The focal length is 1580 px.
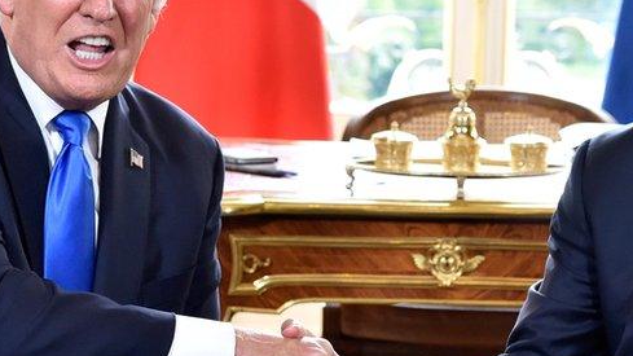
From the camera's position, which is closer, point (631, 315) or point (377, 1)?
point (631, 315)

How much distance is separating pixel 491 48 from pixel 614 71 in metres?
0.61

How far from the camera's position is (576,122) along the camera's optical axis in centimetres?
419

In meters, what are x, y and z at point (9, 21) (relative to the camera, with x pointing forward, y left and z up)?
(2.30, 0.44, 0.23)

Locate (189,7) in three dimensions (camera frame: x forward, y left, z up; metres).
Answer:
(5.57, 0.44, 0.60)

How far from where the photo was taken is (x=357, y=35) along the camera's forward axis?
6.09 m

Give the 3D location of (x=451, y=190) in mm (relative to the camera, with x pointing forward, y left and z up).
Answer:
(3217, -275, -26)

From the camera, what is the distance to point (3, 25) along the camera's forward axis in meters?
2.32

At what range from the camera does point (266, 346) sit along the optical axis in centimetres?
222

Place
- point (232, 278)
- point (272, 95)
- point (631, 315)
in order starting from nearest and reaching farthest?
point (631, 315) < point (232, 278) < point (272, 95)

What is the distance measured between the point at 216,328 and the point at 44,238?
0.92ft

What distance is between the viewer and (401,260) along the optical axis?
3.10 meters

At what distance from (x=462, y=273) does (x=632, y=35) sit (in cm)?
254

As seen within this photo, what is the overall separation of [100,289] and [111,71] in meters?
0.31

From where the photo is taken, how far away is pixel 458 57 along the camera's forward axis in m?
5.96

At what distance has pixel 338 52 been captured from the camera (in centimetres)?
608

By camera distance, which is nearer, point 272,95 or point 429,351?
point 429,351

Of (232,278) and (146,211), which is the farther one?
(232,278)

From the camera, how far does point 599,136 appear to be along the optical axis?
2.40 m

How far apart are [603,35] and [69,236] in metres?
4.04

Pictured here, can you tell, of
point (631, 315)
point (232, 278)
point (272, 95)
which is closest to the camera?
point (631, 315)

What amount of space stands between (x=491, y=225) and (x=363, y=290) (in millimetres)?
284

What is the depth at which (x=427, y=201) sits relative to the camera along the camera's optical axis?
10.1 feet
